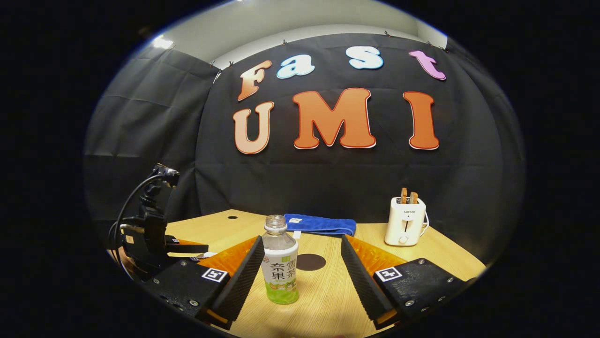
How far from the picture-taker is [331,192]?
592mm

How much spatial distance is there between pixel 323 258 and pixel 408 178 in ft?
1.44

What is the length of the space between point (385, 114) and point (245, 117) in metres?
0.70

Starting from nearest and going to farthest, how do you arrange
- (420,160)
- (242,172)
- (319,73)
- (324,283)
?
(324,283)
(420,160)
(319,73)
(242,172)

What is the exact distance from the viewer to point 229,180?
31.52 inches

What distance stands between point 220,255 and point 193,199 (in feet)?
3.65

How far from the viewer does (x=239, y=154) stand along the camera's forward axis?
0.77m

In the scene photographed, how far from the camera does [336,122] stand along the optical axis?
559 millimetres

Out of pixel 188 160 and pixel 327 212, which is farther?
pixel 188 160

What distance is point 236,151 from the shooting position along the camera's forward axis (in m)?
0.78

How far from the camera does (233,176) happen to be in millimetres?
790

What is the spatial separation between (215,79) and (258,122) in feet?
3.24

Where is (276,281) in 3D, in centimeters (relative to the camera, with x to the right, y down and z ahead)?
(-3.7, 18.1, 16.4)

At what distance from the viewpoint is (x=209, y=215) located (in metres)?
0.66

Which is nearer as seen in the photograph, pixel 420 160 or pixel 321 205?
pixel 420 160

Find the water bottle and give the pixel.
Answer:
[279,260]

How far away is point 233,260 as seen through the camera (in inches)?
3.57

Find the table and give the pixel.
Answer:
[323, 300]

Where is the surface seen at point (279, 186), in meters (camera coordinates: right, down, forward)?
(-0.098, 0.069, 0.677)
